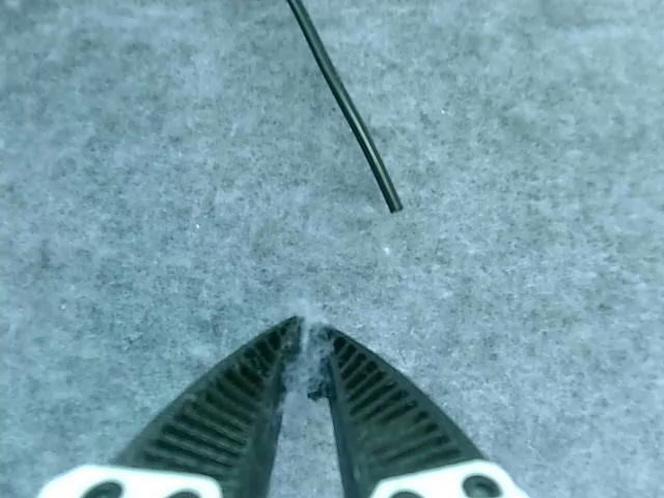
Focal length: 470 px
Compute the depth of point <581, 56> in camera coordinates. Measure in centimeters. Roughly 14.2 centimeters.
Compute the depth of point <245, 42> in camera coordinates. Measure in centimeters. Roughly 14.4 centimeters.
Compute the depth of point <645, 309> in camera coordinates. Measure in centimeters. Roughly 13.1 centimeters.
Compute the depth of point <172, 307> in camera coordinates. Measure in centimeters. Roughly 13.3 centimeters.
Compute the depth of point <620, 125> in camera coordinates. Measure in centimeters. Roughly 13.8 centimeters.
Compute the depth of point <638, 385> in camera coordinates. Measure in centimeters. Roughly 12.8 centimeters.
